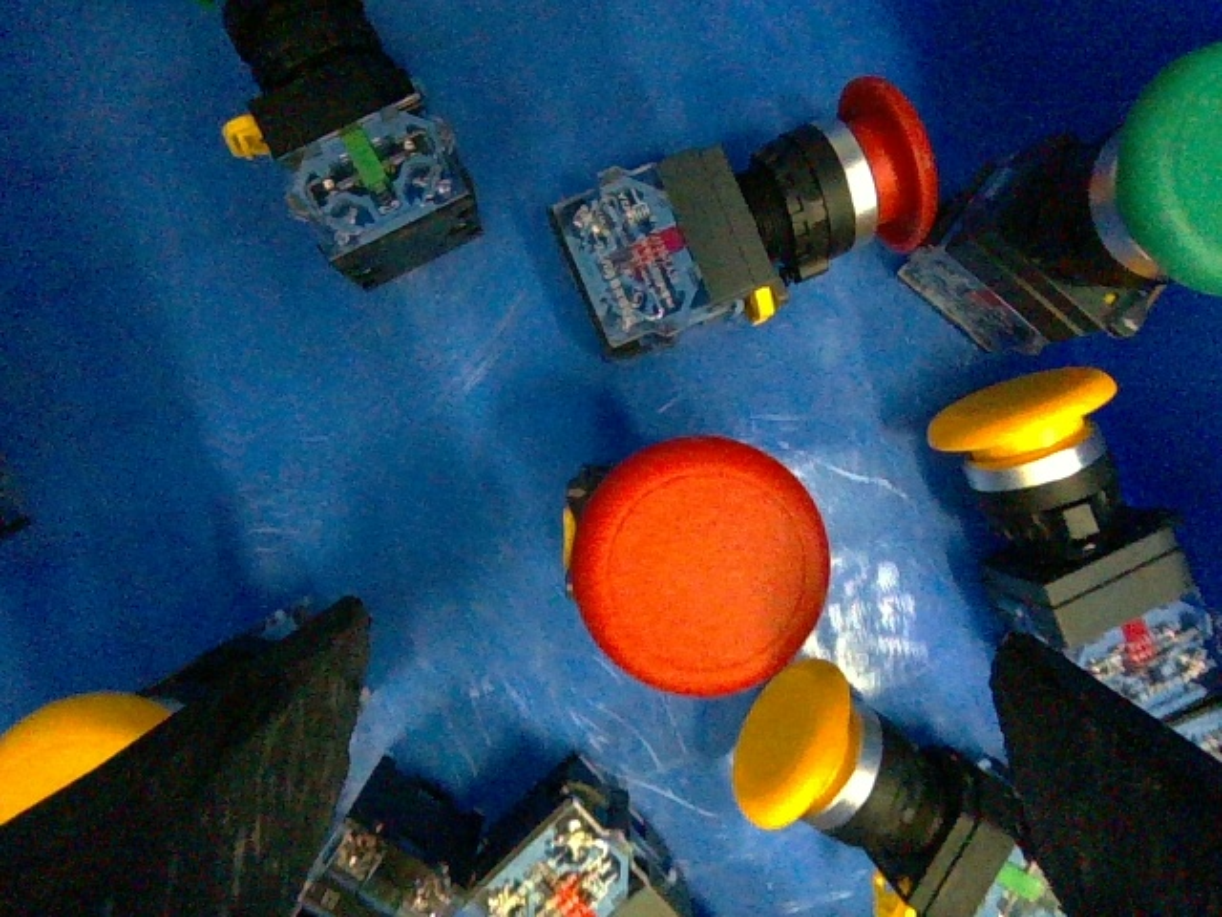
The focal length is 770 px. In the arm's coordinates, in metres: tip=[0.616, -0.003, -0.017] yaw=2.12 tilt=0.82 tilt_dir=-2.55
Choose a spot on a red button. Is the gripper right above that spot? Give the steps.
Red button: pixel (697, 562)
Spot straight below the gripper: (675, 632)
Gap right in the picture ≈ 0.003 m
Gap up in the picture ≈ 0.009 m
Picture right, in the arm's axes = (cos(yaw), sin(yaw)) = (cos(2.12), sin(2.12)) = (-0.522, 0.853)
Picture up, in the arm's axes = (-sin(yaw), cos(yaw)) = (-0.853, -0.522)
Move = gap right · picture right + gap up · picture up = 0.003 · (-0.522, 0.853) + 0.009 · (-0.853, -0.522) = (-0.009, -0.002) m
Target = tip + move = (0.616, -0.003) + (-0.009, -0.002) = (0.607, -0.005) m
Length of the move = √((-0.009)² + (-0.002)²) = 0.009 m
Lined up (within 0.02 m)? 0.009 < 0.02, so yes
